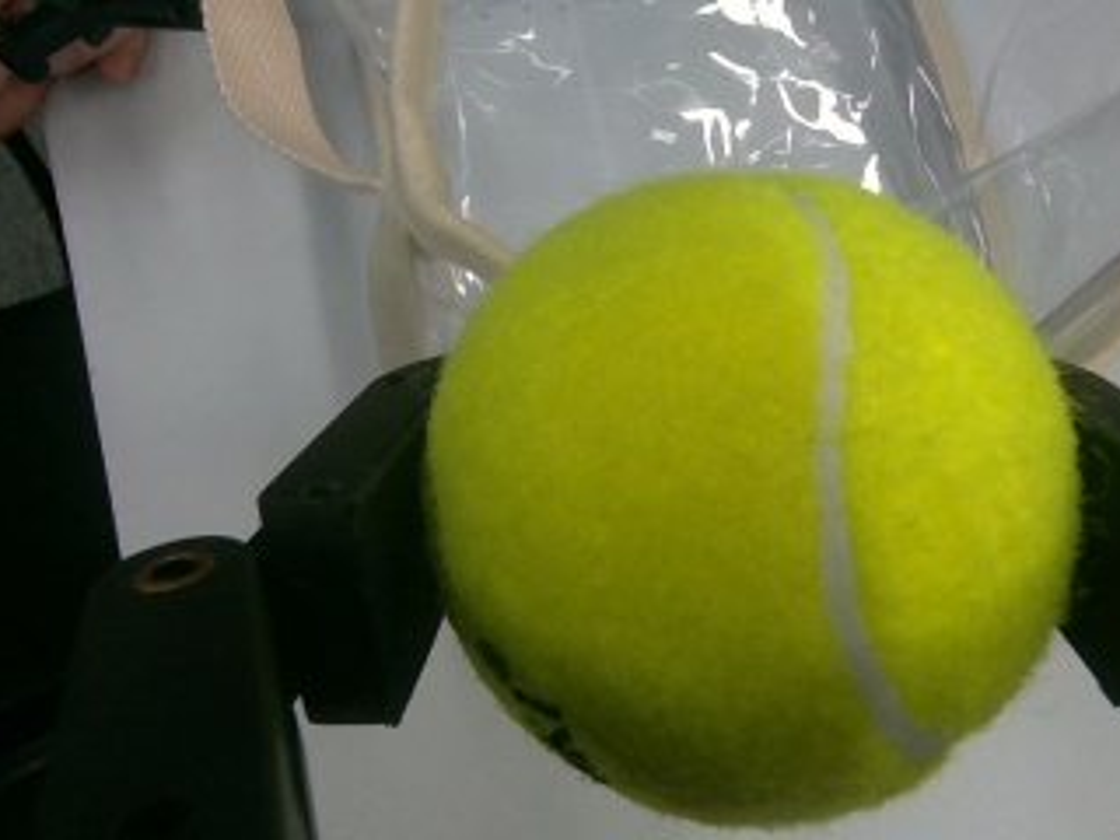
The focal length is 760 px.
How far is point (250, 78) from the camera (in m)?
0.168
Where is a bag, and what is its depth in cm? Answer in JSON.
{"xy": [1076, 127], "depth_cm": 33.2}
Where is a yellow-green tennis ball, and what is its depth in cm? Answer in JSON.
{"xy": [754, 474], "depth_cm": 6.2}
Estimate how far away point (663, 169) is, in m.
0.328
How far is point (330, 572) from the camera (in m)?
0.072
